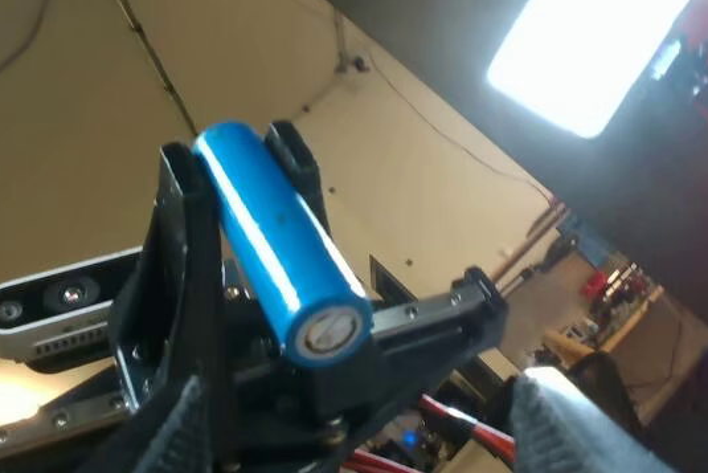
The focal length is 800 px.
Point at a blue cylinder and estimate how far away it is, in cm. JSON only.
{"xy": [316, 306], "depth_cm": 14.4}
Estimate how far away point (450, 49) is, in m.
1.796
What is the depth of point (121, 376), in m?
0.222
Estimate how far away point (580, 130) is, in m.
0.871
